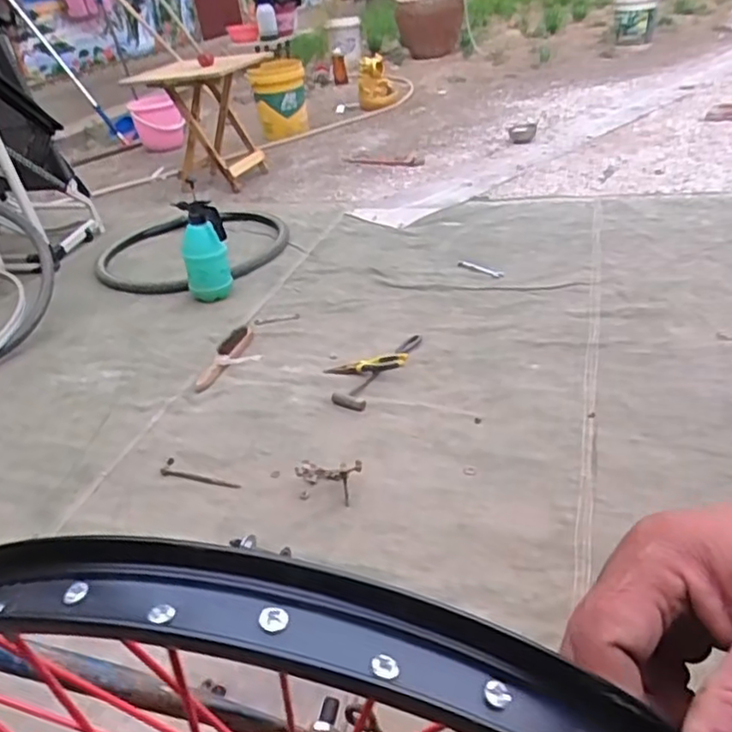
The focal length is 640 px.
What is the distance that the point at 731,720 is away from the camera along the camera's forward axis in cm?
19.1

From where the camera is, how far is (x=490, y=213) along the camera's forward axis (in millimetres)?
2153

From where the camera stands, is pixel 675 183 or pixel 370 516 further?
pixel 675 183

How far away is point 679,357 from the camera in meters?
1.301

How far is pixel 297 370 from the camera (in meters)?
1.493

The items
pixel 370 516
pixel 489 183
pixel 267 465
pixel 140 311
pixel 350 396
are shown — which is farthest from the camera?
pixel 489 183

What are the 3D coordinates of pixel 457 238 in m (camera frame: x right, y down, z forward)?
(0.286, -0.399, 2.008)

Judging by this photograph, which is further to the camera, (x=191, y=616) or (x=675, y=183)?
(x=675, y=183)

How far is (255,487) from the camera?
1.158m

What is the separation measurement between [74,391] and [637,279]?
4.563 ft

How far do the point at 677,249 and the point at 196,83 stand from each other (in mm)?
1990

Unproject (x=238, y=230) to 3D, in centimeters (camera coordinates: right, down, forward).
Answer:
(-45.7, -48.8, 230.4)

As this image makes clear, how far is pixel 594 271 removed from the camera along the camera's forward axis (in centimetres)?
167.0

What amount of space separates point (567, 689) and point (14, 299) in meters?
2.009

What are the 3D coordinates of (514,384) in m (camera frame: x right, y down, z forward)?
(0.306, 0.038, 1.322)

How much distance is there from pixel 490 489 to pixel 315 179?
2.049 metres

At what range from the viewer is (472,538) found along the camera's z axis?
3.248 feet

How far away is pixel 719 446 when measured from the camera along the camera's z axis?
3.511ft

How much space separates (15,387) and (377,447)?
900 millimetres

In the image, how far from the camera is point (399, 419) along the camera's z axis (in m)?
1.287

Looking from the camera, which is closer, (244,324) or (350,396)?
(350,396)

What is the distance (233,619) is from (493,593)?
79.5 cm

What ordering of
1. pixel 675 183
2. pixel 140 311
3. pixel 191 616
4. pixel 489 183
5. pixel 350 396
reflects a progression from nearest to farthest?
pixel 191 616 < pixel 350 396 < pixel 140 311 < pixel 675 183 < pixel 489 183
